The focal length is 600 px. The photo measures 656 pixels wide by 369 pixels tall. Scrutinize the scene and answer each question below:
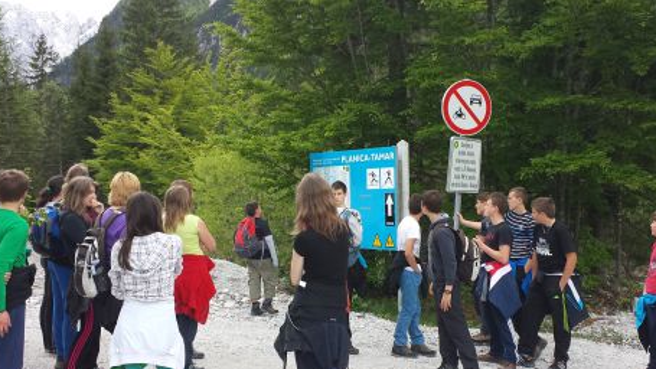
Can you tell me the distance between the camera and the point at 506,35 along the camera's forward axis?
1109 cm

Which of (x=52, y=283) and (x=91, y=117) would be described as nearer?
(x=52, y=283)

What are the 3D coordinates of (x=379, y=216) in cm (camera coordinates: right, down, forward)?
(79, 49, 907)

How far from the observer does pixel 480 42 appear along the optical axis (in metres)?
10.7

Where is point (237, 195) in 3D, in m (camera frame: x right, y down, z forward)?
(-2.59, 0.32, 17.58)

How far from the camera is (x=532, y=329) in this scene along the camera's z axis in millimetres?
6859

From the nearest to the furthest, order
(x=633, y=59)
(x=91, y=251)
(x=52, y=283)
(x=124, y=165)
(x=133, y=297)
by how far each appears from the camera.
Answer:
(x=133, y=297)
(x=91, y=251)
(x=52, y=283)
(x=633, y=59)
(x=124, y=165)

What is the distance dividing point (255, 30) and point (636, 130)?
791 centimetres

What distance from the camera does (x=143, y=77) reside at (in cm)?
3672

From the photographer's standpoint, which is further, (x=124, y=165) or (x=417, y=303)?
(x=124, y=165)

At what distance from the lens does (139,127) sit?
108 feet

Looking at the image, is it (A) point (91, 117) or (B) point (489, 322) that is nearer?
(B) point (489, 322)

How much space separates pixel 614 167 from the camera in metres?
10.7

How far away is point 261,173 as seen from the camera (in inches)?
518

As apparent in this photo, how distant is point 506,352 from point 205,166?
13545 mm

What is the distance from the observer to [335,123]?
11269 millimetres

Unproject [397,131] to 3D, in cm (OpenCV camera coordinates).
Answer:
(137, -104, 1190)

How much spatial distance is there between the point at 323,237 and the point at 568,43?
982 centimetres

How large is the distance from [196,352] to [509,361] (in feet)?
11.9

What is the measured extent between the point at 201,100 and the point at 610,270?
1023 inches

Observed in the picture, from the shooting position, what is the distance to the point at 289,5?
41.3 feet

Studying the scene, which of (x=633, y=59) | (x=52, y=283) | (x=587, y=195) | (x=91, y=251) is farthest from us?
(x=587, y=195)

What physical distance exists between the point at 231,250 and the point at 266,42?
6744 mm
